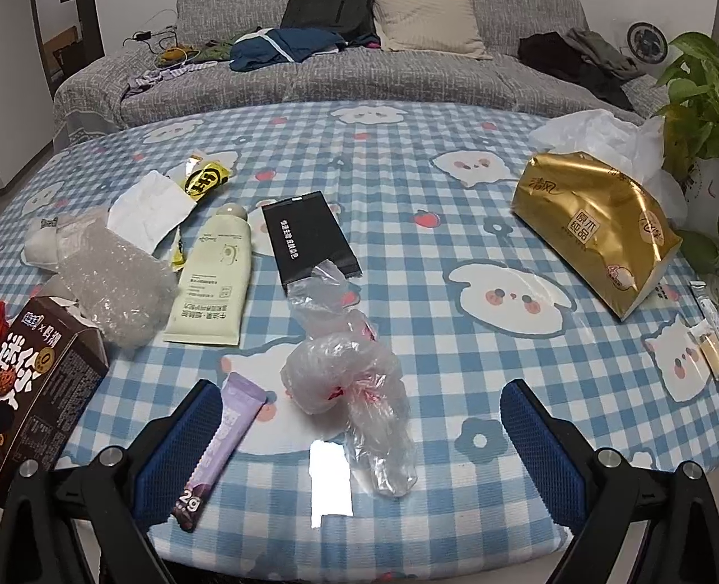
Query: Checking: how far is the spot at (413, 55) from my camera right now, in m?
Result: Roughly 0.95 m
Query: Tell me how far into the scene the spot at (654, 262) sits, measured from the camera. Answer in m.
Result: Roughly 0.19 m
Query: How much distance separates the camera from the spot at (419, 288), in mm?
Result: Roughly 255 mm
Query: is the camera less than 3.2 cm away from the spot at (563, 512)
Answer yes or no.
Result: No
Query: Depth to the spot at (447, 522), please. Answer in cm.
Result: Roughly 15 cm
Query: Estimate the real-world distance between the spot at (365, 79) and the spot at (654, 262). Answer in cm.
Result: Roughly 87 cm
